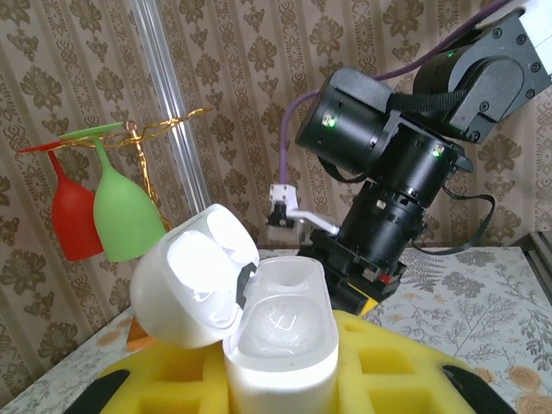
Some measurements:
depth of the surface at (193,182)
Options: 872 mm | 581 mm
872 mm
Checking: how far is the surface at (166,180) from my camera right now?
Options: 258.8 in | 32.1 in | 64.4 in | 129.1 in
32.1 in
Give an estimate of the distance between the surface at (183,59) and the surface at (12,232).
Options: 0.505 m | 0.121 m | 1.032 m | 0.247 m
0.505 m
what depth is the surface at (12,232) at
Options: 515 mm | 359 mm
515 mm
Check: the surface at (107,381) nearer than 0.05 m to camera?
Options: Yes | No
No
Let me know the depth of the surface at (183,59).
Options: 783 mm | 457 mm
783 mm
